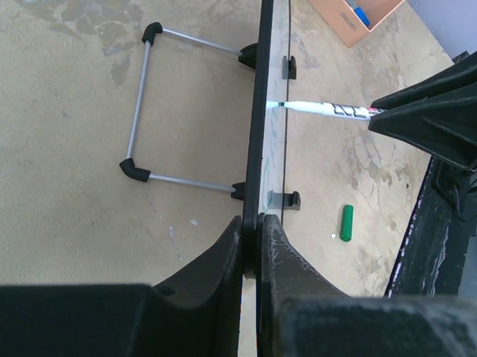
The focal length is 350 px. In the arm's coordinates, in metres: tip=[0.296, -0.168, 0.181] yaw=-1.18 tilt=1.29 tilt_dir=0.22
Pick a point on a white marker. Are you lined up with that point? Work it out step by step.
White marker: pixel (325, 109)
Spot straight below the gripper: (155, 266)
Error right in the picture: about 0.079 m
Error up in the picture: about 0.107 m
Picture right, in the arm's axes = (cos(yaw), sin(yaw)) = (cos(-1.18), sin(-1.18)) = (0.381, -0.925)
Picture up, in the arm's axes = (-sin(yaw), cos(yaw)) = (0.925, 0.381)
Move = error right * picture right + error up * picture up = 0.079 * (0.381, -0.925) + 0.107 * (0.925, 0.381) = (0.129, -0.032) m
Target = tip + move = (0.296, -0.168) + (0.129, -0.032) = (0.425, -0.200) m
Distance to move = sqrt(0.129^2 + (-0.032)^2) = 0.133 m
Lined up (within 0.02 m)? 0.133 >= 0.02, so no
